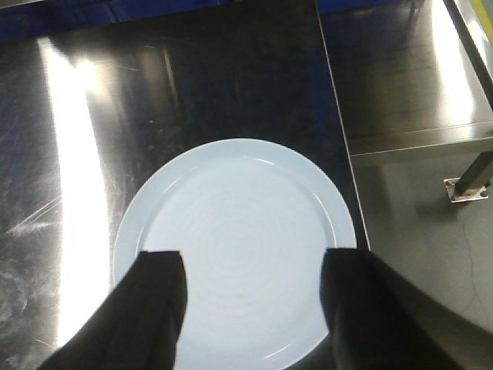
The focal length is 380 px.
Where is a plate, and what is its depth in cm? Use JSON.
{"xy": [250, 213], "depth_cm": 31.6}
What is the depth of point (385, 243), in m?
1.098
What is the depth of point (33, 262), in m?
0.328
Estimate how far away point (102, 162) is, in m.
0.371
